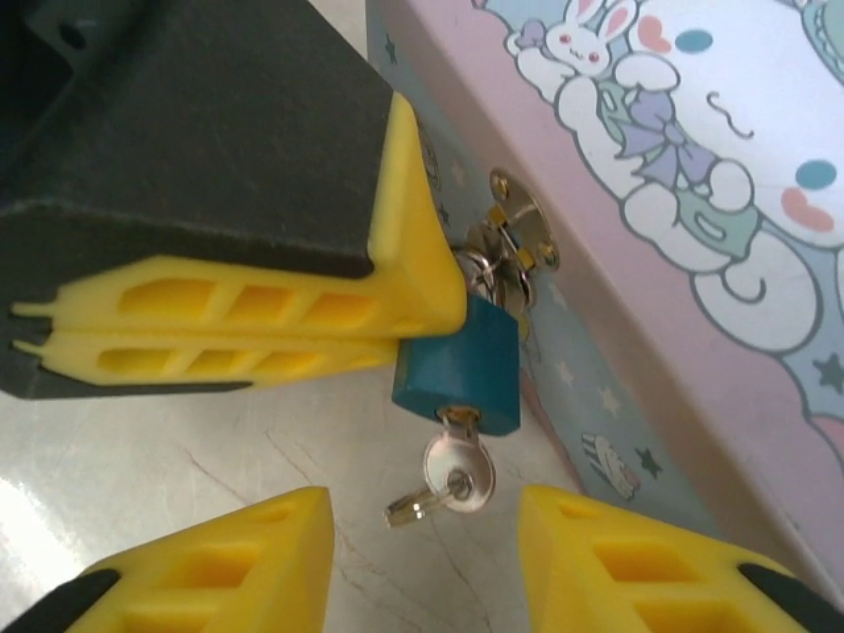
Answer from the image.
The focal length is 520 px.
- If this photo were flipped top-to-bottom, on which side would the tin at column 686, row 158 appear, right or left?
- right
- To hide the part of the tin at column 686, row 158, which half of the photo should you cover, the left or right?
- right
